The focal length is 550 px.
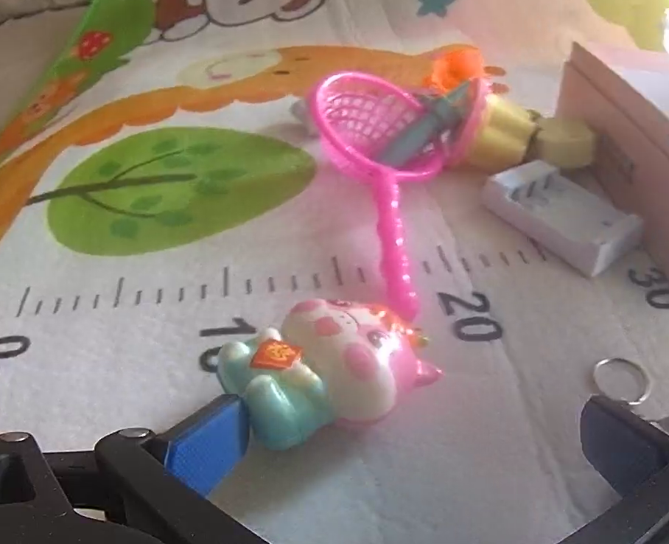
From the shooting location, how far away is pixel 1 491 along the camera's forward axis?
81 mm

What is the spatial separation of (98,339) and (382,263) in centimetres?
12.8

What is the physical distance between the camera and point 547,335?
8.53 inches

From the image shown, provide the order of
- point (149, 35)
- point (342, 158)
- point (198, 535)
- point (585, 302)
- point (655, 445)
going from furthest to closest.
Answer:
point (149, 35), point (342, 158), point (585, 302), point (655, 445), point (198, 535)

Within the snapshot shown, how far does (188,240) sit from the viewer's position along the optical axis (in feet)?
0.880

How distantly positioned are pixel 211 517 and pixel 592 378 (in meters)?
0.172

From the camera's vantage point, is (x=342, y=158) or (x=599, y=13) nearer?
(x=342, y=158)

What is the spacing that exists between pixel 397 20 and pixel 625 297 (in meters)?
0.441

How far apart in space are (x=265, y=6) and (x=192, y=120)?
1.096 ft

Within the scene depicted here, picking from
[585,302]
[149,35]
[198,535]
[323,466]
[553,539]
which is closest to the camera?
[198,535]

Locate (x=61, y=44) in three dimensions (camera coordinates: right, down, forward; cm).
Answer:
(-47.1, -37.3, 78.9)

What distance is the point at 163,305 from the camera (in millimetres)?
232

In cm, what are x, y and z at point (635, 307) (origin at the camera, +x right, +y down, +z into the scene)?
(13.8, 1.7, 22.7)

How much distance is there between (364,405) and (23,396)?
137mm

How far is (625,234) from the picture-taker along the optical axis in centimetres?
24.2

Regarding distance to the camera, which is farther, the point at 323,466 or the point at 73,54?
the point at 73,54

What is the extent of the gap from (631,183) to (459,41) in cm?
32.5

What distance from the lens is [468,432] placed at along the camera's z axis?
18.1 cm

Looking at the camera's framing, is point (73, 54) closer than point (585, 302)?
No

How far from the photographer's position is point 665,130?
233mm

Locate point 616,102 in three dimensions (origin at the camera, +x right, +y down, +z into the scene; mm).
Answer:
(162, -100, 280)

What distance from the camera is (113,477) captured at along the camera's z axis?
0.086 metres

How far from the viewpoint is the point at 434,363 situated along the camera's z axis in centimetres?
20.7
